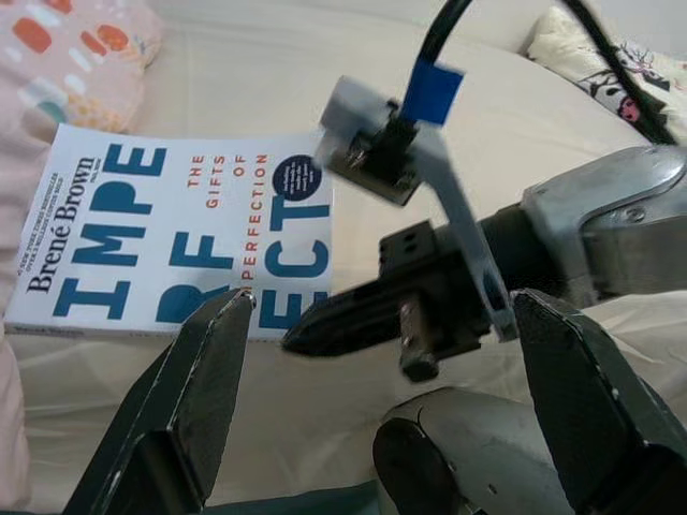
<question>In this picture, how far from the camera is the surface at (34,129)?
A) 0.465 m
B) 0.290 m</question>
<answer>B</answer>
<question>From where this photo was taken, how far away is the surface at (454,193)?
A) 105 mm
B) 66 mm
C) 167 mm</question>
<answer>C</answer>
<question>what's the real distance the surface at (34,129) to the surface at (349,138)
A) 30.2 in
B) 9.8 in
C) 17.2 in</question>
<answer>B</answer>
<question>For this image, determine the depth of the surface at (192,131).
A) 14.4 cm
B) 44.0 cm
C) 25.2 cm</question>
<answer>B</answer>
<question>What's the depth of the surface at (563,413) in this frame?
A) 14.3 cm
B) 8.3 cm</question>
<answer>B</answer>
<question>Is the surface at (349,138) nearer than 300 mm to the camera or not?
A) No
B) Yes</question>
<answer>B</answer>
